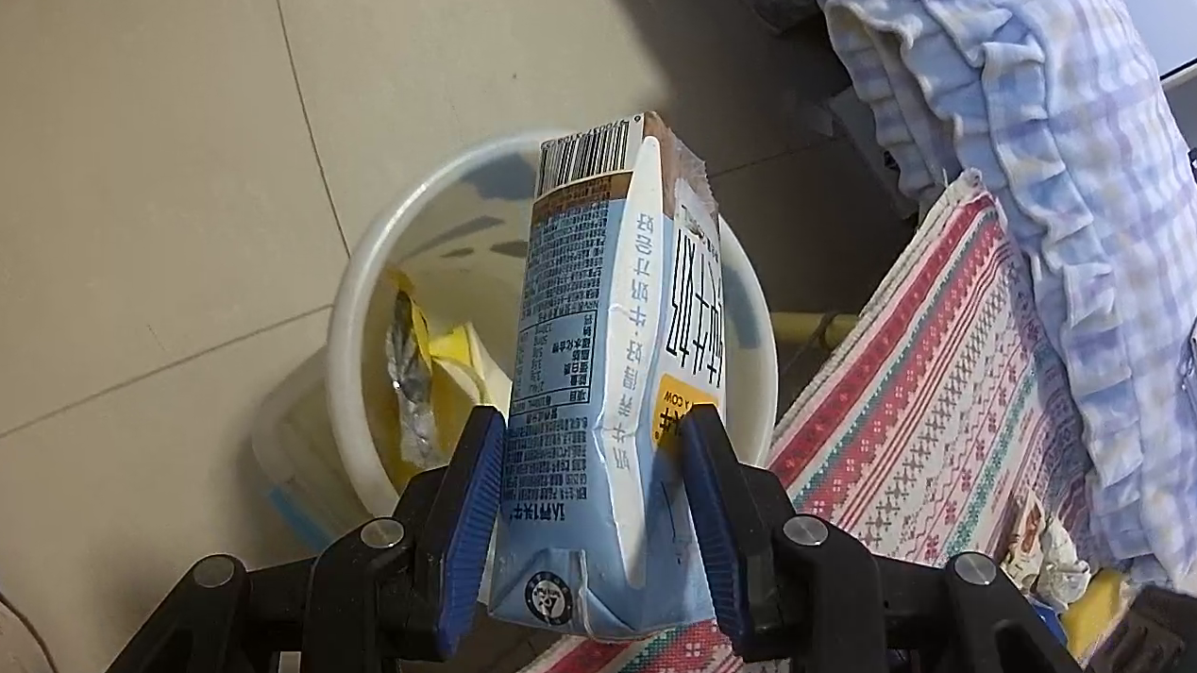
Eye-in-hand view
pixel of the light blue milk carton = (605, 355)
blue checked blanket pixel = (1039, 166)
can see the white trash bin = yes
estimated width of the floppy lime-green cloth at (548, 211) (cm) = can't see any floppy lime-green cloth
